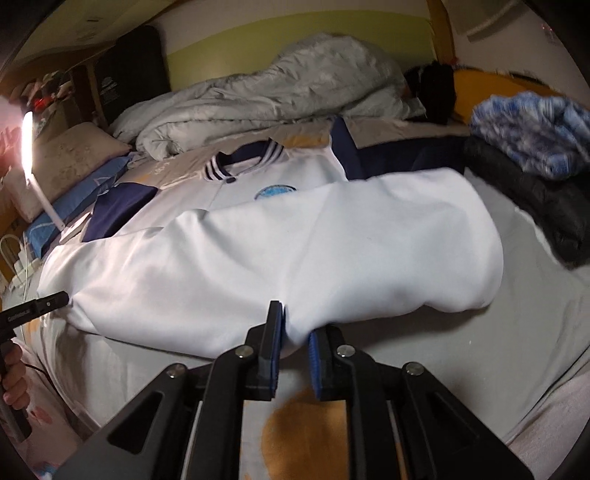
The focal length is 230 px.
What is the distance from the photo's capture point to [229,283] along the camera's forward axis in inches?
6.95

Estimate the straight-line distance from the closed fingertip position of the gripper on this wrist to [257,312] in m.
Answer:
0.037

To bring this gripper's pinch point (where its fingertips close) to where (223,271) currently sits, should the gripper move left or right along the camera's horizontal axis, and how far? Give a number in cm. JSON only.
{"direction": "left", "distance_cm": 6.0}

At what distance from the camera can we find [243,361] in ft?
0.237

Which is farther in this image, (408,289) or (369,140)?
(369,140)

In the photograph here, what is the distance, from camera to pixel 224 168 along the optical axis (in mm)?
454

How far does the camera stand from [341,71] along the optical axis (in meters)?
0.543

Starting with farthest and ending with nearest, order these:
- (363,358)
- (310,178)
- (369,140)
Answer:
1. (369,140)
2. (310,178)
3. (363,358)

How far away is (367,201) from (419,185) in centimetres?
4.6

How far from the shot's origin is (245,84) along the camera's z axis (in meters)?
0.683

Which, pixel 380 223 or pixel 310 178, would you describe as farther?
pixel 310 178

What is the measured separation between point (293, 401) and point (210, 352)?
0.219 ft

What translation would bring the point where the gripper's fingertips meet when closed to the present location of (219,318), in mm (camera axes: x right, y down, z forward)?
(-53, 12, 22)

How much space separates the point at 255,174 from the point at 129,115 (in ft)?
3.070

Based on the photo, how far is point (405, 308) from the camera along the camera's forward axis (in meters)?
0.117

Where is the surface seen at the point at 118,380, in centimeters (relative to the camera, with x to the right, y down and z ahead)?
(-15.8, 11.7, 13.3)

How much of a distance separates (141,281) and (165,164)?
66.5 cm

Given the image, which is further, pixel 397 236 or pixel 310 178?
pixel 310 178

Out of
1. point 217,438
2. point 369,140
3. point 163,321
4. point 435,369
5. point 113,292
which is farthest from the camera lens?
point 369,140

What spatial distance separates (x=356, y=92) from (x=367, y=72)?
0.086m

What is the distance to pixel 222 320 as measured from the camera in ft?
0.492

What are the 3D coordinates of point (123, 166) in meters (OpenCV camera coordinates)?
(-0.807, -0.399, 0.800)

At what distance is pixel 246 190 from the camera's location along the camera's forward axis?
0.328 metres

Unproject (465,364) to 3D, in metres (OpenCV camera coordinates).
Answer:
(0.112, 0.074, 0.101)

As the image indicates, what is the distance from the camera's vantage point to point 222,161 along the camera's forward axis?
0.470 m

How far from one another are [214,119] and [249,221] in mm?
657

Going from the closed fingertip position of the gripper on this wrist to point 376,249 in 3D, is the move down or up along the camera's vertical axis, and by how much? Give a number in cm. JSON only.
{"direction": "up", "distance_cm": 3.7}
